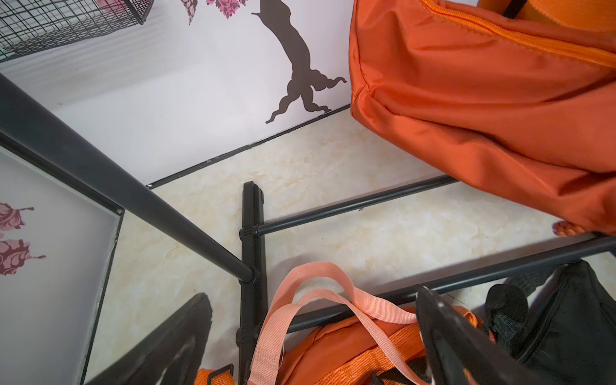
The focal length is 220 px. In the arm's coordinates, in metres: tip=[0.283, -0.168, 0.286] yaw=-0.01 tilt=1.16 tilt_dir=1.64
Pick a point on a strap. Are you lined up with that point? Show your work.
Strap: pixel (364, 303)
Where the gripper would land if lowered vertically: (343, 349)
Gap right in the picture ≈ 0.032 m
Gap up in the picture ≈ 0.040 m
Picture right, in the arm's axes = (cos(yaw), sin(yaw)) = (cos(-0.01), sin(-0.01)) = (1.000, -0.010)
Picture up, in the arm's axes = (-sin(yaw), cos(yaw)) = (0.010, 1.000)
Move = gap right × picture right + gap up × picture up = 0.032 × (1.000, -0.010) + 0.040 × (0.010, 1.000) = (0.032, 0.040) m
Goal = tip + move = (0.283, -0.168) + (0.032, 0.040) = (0.315, -0.128) m
Distance to move = √(0.032² + 0.040²) = 0.051 m
Lined up (within 0.02 m)? 0.051 ≥ 0.02, so no
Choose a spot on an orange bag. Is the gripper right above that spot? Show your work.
Orange bag: pixel (488, 92)
Where the gripper would land if lowered vertically: (343, 349)
Gap right in the picture ≈ 0.168 m
Gap up in the picture ≈ 0.173 m
Picture right, in the arm's axes = (cos(yaw), sin(yaw)) = (cos(-0.01), sin(-0.01)) = (1.000, -0.010)
Picture up, in the arm's axes = (-sin(yaw), cos(yaw)) = (0.010, 1.000)
Move = gap right × picture right + gap up × picture up = 0.168 × (1.000, -0.010) + 0.173 × (0.010, 1.000) = (0.170, 0.171) m
Goal = tip + move = (0.283, -0.168) + (0.170, 0.171) = (0.453, 0.003) m
Distance to move = √(0.170² + 0.171²) = 0.241 m
Lined up (within 0.02 m)? 0.241 ≥ 0.02, so no
